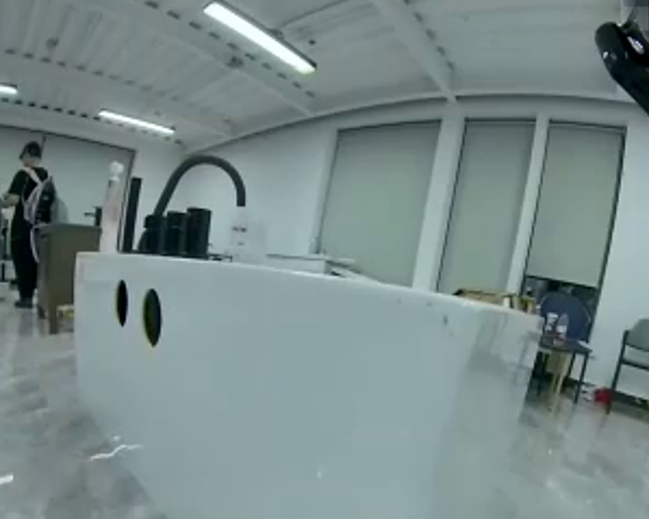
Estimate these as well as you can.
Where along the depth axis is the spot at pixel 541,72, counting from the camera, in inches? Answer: roughly 108.3 inches
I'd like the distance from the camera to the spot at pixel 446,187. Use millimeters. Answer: roughly 3487 millimeters
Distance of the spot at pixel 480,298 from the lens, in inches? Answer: roughly 65.2 inches
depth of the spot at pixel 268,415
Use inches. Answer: roughly 14.2 inches
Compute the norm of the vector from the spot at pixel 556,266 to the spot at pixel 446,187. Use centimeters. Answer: roughly 144.0 centimeters
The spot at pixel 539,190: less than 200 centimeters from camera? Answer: no
